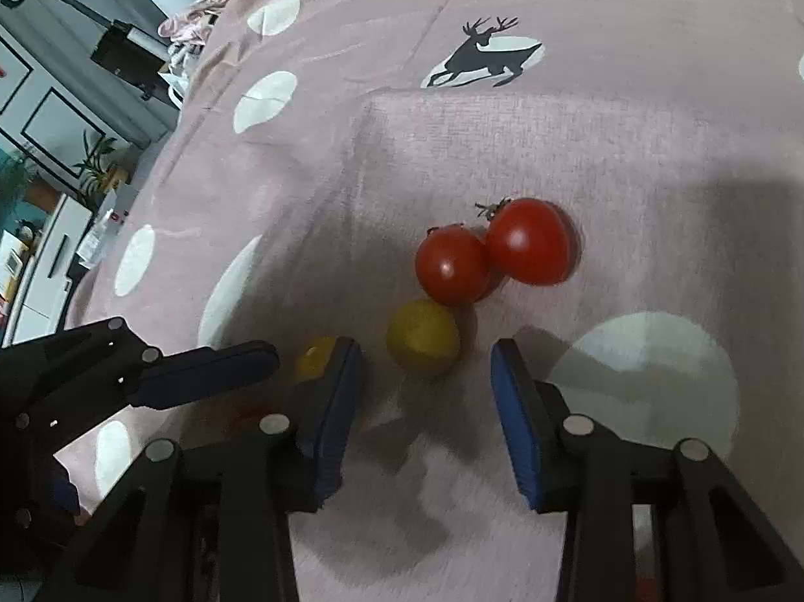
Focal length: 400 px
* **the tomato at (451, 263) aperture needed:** 2.6 centimetres
